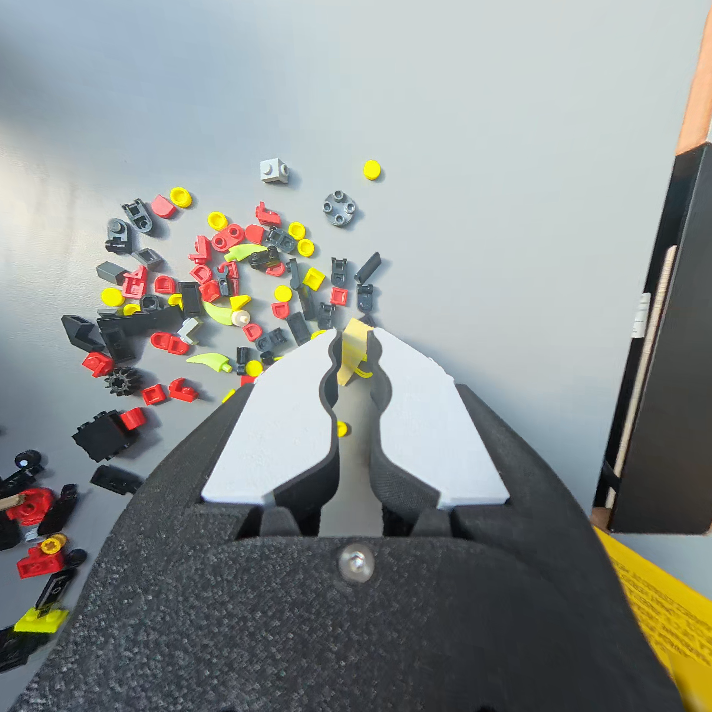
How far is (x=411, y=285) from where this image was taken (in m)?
0.160

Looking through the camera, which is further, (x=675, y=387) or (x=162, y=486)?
(x=675, y=387)

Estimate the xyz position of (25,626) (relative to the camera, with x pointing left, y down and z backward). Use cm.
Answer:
(14.8, 12.1, -13.4)

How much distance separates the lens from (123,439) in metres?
0.133

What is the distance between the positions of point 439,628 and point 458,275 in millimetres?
154

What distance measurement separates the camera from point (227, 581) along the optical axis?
0.154 ft

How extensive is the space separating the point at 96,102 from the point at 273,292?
4.13 inches

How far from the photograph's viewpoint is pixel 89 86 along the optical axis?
125 millimetres

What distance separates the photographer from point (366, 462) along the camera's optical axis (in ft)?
0.544

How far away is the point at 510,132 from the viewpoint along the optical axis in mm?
160

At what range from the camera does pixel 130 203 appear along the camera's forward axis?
132 mm

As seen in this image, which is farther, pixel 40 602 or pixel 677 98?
pixel 677 98

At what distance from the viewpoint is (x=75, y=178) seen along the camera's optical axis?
0.128 metres

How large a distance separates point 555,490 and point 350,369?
0.099 m

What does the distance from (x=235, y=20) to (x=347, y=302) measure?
13.2 centimetres

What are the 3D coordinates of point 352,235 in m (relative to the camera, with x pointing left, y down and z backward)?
(0.002, -0.061, -0.152)

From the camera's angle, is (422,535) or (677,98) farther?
(677,98)

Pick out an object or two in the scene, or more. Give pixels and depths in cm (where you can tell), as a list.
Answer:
- grey round plate [339, 208]: 14.7 cm
- yellow round stud [340, 428]
- counter [462, 154]: 15.7 cm
- black box [670, 347]: 19.5 cm
